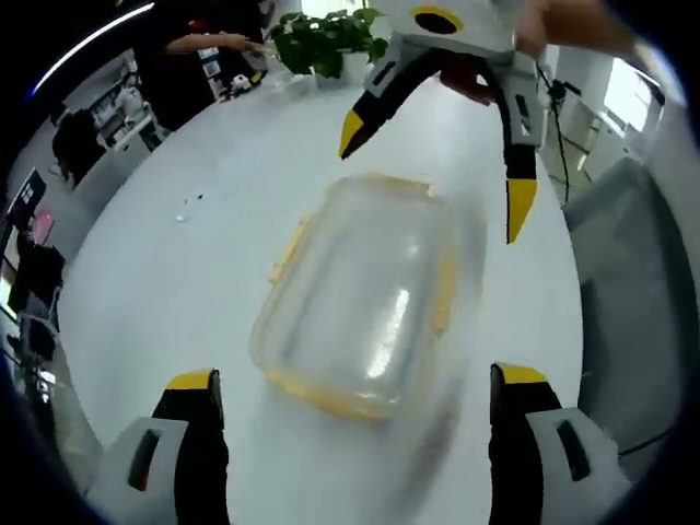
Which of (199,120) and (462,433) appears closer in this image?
(462,433)

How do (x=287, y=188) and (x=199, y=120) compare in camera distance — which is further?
(x=199, y=120)

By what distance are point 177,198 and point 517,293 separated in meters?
0.555

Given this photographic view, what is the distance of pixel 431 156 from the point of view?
0.327 metres

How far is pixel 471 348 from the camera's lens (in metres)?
0.184

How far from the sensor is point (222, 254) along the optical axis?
0.255m

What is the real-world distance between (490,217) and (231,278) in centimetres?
32.5

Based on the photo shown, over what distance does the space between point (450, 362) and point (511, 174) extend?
0.519 ft

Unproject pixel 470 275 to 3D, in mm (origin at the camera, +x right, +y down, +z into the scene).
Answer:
(119, 12, 221)

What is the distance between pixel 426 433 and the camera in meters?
0.149

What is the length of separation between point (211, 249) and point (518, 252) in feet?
1.268

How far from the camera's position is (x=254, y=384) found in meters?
0.178

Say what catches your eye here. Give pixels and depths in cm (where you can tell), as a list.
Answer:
- round white table [164, 286]: 23.8 cm
- green potted plant [328, 38]

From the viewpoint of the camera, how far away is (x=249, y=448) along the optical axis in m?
0.144

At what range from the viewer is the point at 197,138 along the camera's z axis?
19.07 inches

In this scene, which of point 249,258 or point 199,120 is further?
point 199,120

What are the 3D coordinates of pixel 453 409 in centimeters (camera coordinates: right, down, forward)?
(8.3, 12.5, 15.7)

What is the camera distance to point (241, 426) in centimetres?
15.6
